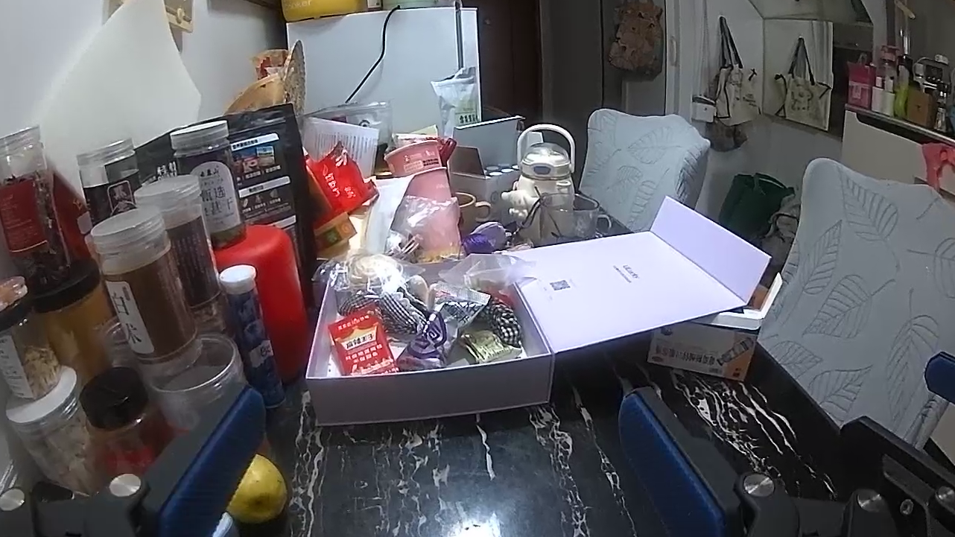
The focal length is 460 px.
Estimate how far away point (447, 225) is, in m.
0.63
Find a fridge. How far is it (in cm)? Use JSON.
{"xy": [388, 61], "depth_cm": 112.1}
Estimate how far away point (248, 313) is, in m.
0.38
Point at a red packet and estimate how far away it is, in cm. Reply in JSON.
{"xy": [362, 344], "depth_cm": 47.6}
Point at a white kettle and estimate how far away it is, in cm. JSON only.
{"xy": [541, 180], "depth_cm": 70.5}
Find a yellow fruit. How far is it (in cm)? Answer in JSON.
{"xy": [258, 497], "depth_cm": 27.9}
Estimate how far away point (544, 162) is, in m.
0.69
